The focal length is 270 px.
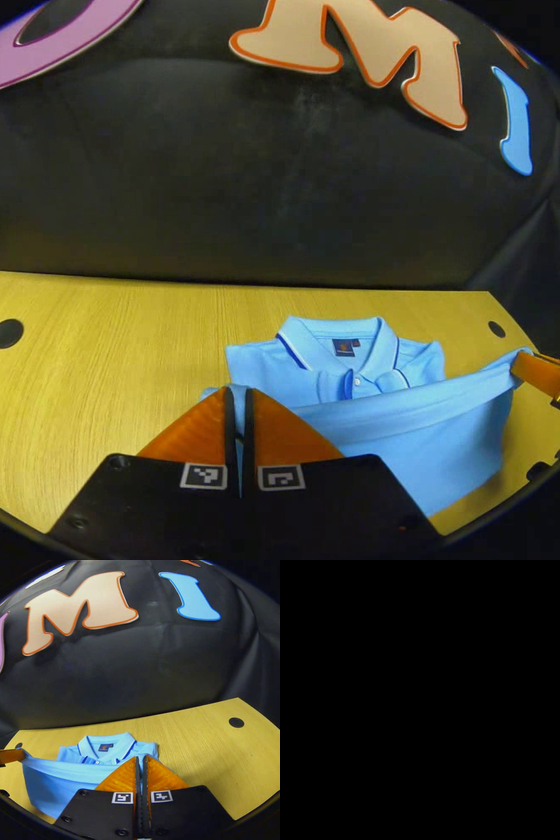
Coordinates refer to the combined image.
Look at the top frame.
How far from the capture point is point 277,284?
0.389 meters

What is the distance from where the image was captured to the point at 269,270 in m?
0.364

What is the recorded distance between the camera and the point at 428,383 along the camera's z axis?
0.892 feet

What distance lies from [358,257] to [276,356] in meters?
0.197

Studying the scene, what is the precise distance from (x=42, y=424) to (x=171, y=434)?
201 mm

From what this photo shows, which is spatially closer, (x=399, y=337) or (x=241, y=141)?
(x=241, y=141)

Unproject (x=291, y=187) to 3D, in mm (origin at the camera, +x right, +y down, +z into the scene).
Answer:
(15, -116, 280)

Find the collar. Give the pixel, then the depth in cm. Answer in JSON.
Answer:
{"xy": [337, 344], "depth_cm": 32.4}

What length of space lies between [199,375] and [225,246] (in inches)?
6.91

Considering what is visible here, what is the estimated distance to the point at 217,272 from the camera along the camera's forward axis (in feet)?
1.157

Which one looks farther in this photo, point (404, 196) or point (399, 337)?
point (399, 337)

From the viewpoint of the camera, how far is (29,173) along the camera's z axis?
17.6 cm

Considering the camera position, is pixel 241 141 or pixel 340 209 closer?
pixel 241 141

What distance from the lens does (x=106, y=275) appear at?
31.8 centimetres

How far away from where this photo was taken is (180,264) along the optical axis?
0.329 m

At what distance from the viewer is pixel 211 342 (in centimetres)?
28.6

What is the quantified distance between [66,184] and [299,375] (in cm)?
34.7

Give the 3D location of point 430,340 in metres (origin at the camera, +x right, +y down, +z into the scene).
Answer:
(0.237, 0.103, 0.361)

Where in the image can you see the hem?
(404, 402)
